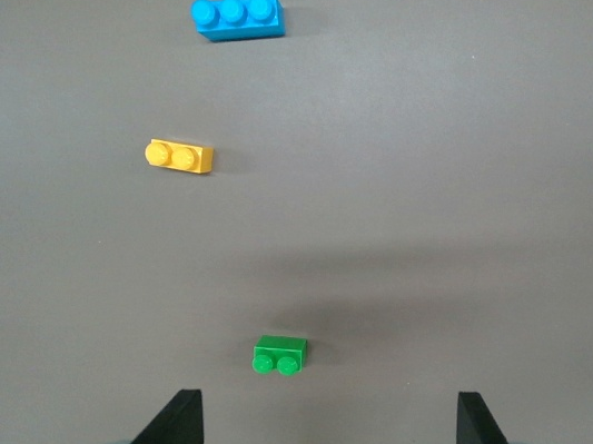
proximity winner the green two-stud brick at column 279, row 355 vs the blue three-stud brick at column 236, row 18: blue three-stud brick
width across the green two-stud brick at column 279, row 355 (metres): 0.07
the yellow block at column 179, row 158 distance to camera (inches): 20
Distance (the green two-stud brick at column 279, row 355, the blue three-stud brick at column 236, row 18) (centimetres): 40
